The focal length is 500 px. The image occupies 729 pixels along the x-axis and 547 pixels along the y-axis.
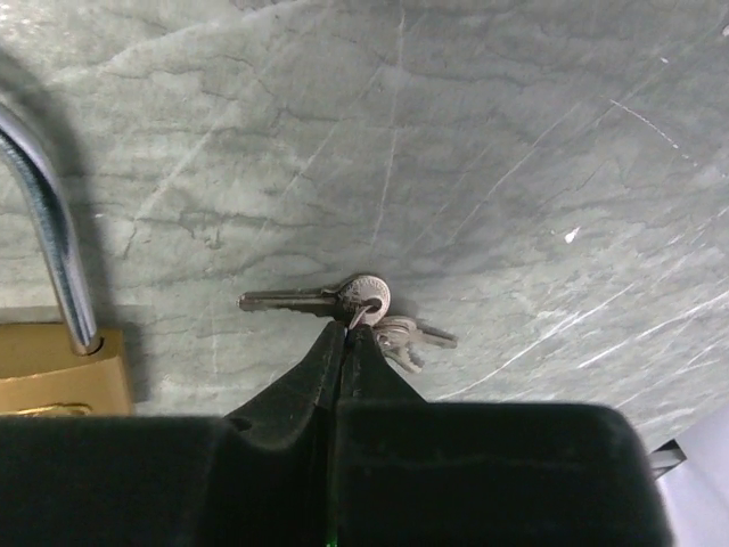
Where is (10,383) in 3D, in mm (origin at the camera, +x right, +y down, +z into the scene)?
(-82, 26, 115)

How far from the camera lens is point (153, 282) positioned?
0.124m

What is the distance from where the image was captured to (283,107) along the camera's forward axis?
100 millimetres

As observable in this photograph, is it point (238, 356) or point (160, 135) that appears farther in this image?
point (238, 356)

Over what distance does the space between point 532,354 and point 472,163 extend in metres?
0.114

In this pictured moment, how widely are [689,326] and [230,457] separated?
25.3 centimetres

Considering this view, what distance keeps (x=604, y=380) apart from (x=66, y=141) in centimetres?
25.0

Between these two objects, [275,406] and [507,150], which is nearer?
[275,406]

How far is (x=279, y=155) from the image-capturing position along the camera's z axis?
0.108 metres

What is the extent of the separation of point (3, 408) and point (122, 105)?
84 millimetres

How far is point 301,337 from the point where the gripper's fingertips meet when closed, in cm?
1.8

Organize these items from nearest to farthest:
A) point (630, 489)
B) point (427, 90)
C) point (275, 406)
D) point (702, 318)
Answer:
point (630, 489) < point (275, 406) < point (427, 90) < point (702, 318)

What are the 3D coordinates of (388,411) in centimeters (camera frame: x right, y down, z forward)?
(0.2, 0.9, 3.4)

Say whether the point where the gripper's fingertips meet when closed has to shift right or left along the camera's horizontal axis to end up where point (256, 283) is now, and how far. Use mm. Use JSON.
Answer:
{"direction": "left", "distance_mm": 25}

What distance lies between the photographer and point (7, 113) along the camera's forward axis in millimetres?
82

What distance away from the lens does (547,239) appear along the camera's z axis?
0.154 metres

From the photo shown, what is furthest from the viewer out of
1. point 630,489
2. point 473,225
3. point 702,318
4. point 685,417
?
point 685,417

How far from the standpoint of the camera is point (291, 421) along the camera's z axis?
0.248ft

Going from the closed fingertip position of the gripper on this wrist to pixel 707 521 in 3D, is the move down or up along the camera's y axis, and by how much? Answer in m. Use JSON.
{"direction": "down", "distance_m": 0.187}

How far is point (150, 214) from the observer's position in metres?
0.110

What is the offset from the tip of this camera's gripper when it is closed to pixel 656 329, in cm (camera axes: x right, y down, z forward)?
(13.8, 0.8, 7.4)

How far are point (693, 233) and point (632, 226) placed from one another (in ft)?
0.103

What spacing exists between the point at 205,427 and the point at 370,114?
3.39 inches

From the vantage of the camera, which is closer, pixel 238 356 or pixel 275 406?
pixel 275 406

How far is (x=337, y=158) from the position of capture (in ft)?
0.367

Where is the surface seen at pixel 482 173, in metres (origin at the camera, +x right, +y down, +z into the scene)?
(0.030, -0.026, 0.127)

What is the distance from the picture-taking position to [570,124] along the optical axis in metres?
0.123
